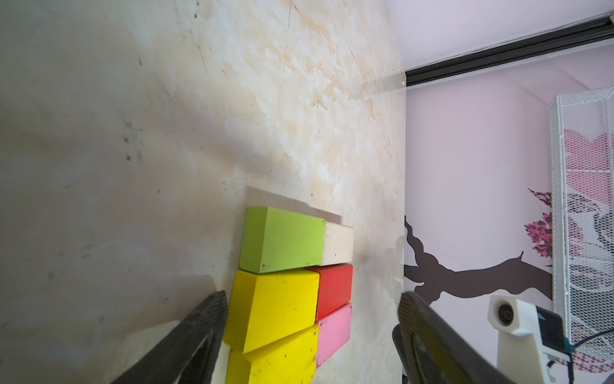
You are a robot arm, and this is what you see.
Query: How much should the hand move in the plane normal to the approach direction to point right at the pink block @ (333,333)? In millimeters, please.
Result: Right 18 millimeters / down 77 millimeters.
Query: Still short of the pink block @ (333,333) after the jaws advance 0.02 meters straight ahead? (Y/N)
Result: Y.
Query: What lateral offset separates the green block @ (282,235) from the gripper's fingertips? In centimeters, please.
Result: Left 1.4 centimeters.
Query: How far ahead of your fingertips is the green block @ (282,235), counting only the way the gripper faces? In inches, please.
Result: 0.9 inches.
